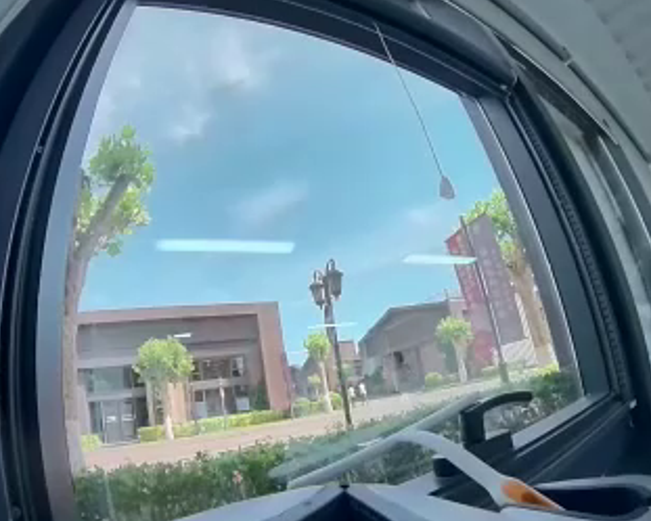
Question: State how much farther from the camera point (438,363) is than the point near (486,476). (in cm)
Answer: ~21.0 cm

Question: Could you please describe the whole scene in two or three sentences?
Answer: The view looks out through a dark-framed window onto a blue sky, low buildings, trees, a hedge and a lamp post. Bright strips of indoor light are reflected in the glass, and a thin cord with a small weight at its end hangs near the top right. In the foreground at the bottom are a black window handle and a pale curved piece with an orange patch.

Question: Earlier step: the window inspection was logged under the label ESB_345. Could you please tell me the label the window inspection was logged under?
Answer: ESB_345

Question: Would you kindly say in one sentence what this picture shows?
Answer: It shows a wide-angle view through a dark-framed window of a sunny street with trees, buildings and a lamp post.

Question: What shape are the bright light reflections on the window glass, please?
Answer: Long, thin strips

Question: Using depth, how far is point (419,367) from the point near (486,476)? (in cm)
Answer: ~19.5 cm

